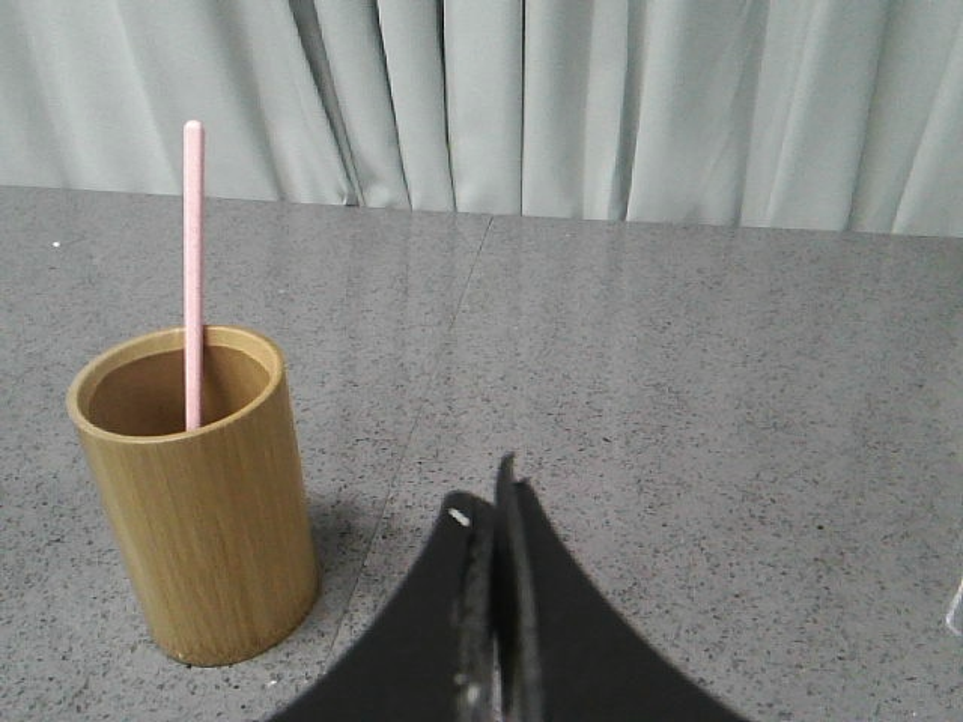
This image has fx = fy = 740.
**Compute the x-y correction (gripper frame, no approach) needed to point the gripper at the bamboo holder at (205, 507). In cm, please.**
10.8 centimetres left, 8.9 centimetres down

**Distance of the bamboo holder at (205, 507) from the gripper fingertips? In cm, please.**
20.3 centimetres

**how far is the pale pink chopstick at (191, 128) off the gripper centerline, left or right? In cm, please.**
12.4 centimetres left

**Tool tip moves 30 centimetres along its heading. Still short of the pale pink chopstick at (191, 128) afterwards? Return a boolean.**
false

